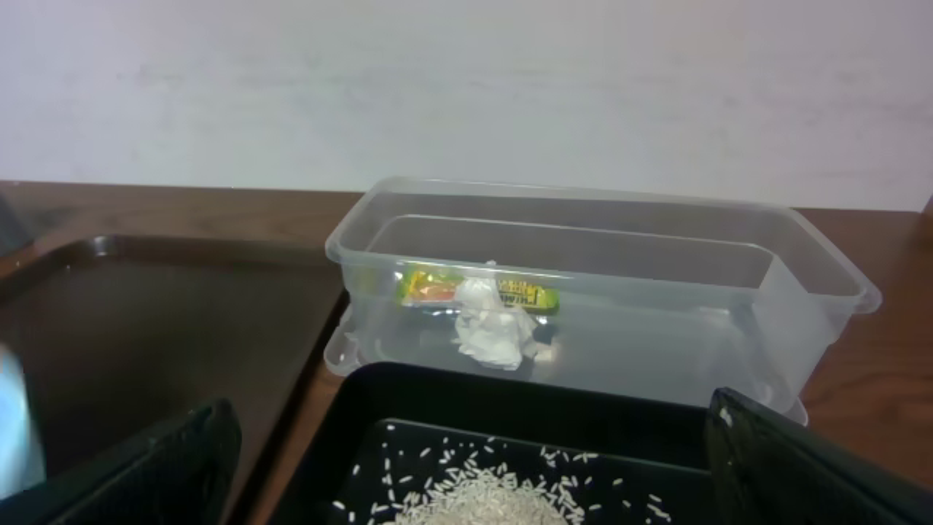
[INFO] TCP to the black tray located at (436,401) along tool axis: 0.153 metres
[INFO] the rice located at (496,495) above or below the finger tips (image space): Below
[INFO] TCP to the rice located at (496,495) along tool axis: 0.106 metres
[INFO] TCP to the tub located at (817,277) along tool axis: 0.189 metres
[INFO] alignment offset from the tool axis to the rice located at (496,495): Right: 0.018 metres, down: 0.148 metres
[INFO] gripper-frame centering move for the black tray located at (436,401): Left: 0.016 metres, down: 0.125 metres
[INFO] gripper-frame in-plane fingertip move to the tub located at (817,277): Right: 0.218 metres, down: 0.059 metres
